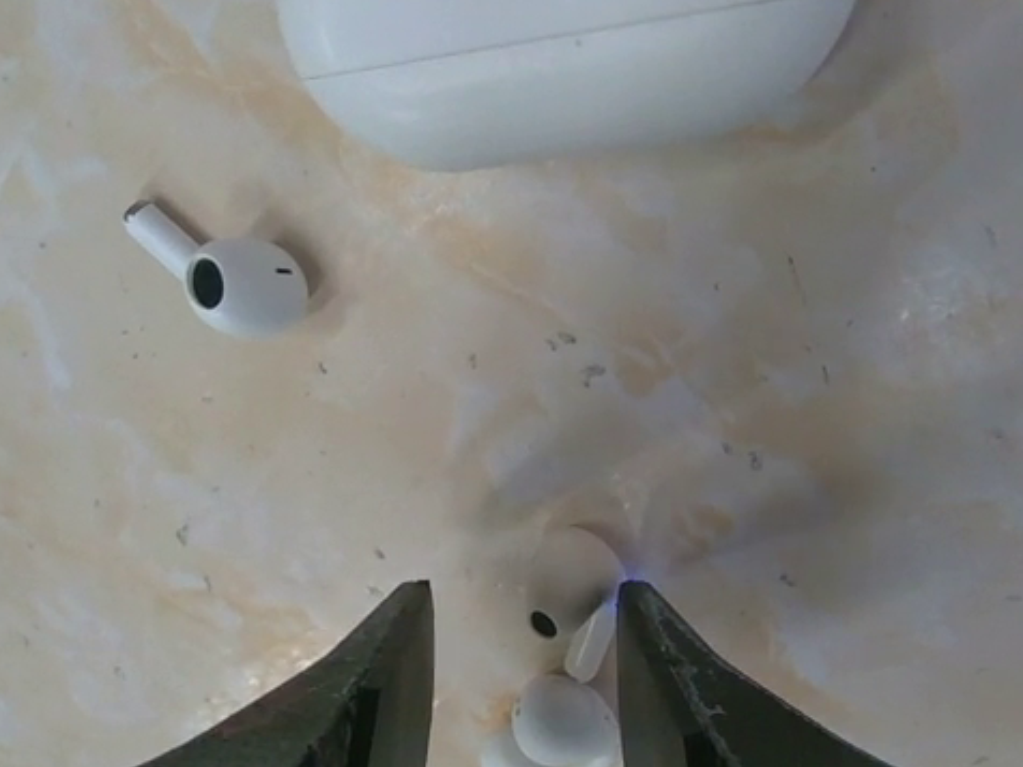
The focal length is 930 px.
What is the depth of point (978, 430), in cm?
13.2
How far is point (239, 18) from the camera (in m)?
0.129
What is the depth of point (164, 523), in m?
0.177
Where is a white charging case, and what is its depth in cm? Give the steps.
Pixel: (484, 54)
Opposite edges: (293, 58), (824, 58)
Apparent size = 824 - 293 = 531 px
Physical size ~ 6.0 cm
Depth = focal length * physical size / apparent size = 930 * 6.0 / 531 = 10.5 cm
